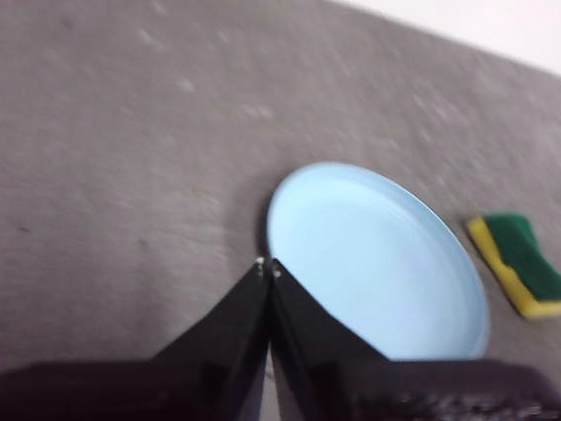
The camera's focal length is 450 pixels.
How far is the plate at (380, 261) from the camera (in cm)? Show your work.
True span ≈ 20.8 cm
Edges: (282, 181), (484, 346)
Span in the image = sqrt((484 - 282)^2 + (346 - 181)^2) = 261 px
Distance = focal length * true span / span in the image = 450 * 20.8 / 261 = 35.9 cm
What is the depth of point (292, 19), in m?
0.662
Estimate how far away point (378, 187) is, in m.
0.437
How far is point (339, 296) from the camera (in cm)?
35.1
